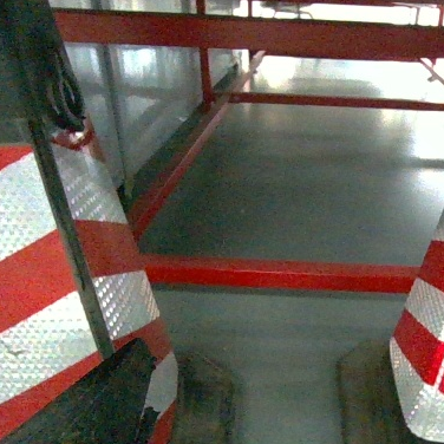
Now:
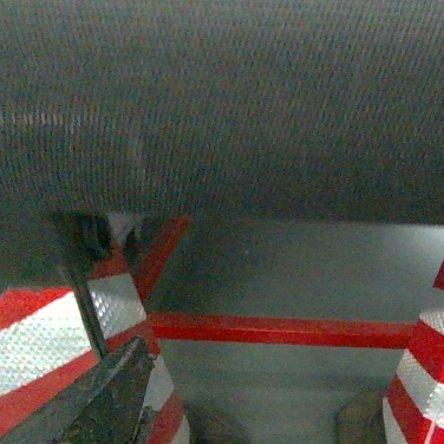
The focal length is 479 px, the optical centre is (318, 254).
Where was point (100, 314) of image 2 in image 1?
[68, 189]
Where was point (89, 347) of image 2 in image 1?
[54, 226]
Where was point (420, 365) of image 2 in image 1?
[434, 286]
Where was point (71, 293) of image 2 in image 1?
[31, 154]
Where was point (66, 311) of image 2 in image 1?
[25, 176]
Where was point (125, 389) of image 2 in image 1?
on the gripper
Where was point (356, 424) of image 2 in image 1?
[360, 370]
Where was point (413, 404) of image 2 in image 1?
[426, 330]
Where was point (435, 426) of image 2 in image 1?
out of view
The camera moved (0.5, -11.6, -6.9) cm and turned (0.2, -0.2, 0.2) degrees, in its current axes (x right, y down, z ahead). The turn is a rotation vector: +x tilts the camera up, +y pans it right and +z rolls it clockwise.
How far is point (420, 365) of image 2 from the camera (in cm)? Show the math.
In image 1: (434, 286)
Lens distortion: small
With the camera's turn undone = (434, 286) rotated by (-0.2, 0.2, -0.2) degrees = (436, 287)
Shift in y = 287 - 365 = -78 px
Pixels from centre = 287 - 254 = 33 px
Depth = (focal length · move down - pixels from centre · move ahead) / shift = (479 · (-11.6) - 33 · (-6.9)) / (-78) = (-5556.4 - (-227.7)) / (-78) = -5328.7 / (-78) = 68.3 cm
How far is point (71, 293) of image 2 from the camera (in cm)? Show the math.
In image 1: (31, 154)
Lens distortion: small
With the camera's turn undone = (31, 154) rotated by (-0.2, 0.2, -0.2) degrees = (33, 157)
Shift in y = 157 - 293 = -136 px
Pixels from centre = 157 - 254 = -97 px
Depth = (focal length · move down - pixels from centre · move ahead) / shift = (479 · (-11.6) - (-97) · (-6.9)) / (-136) = (-5556.4 - 669.3) / (-136) = -6225.7 / (-136) = 45.8 cm
